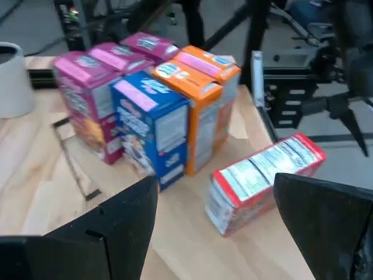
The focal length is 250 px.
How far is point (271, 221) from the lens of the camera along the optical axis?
0.302m

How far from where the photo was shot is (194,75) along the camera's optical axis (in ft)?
0.895

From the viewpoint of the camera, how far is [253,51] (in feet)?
2.322

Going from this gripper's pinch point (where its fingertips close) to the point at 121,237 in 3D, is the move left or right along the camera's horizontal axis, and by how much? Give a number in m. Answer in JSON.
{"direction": "left", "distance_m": 0.030}

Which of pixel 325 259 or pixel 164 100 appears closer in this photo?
pixel 325 259

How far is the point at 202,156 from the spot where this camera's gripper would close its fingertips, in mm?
215

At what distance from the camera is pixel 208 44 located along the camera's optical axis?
0.672 metres

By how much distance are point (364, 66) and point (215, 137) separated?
0.652 feet

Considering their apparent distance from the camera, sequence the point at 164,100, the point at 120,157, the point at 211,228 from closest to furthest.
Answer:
1. the point at 164,100
2. the point at 211,228
3. the point at 120,157

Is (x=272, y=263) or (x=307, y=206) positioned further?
(x=272, y=263)

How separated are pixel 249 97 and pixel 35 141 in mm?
588

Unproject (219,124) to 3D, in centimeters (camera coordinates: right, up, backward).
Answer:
(4.3, 2.0, -32.5)

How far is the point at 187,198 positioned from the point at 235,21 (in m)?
0.518

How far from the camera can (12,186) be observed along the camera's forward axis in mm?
501

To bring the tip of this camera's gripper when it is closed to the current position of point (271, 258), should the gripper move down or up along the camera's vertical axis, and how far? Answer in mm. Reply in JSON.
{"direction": "down", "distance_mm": 108}

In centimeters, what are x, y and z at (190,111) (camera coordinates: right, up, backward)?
(0.5, 2.9, -26.1)

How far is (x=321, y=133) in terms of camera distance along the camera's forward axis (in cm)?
177.9

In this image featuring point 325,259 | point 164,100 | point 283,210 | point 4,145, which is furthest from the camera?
point 4,145

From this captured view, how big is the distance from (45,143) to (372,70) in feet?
2.086

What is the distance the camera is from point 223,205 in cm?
24.0

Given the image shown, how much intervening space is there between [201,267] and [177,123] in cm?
15.1

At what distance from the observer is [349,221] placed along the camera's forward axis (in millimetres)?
62

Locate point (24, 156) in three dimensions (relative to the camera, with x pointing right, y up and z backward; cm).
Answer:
(-36.1, -3.5, -56.3)

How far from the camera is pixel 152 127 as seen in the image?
0.237 m

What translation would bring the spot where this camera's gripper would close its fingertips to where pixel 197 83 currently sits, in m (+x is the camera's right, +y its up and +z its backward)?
(0.000, 0.079, -0.154)

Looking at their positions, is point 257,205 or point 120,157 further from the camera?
point 120,157

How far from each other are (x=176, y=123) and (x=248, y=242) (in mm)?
157
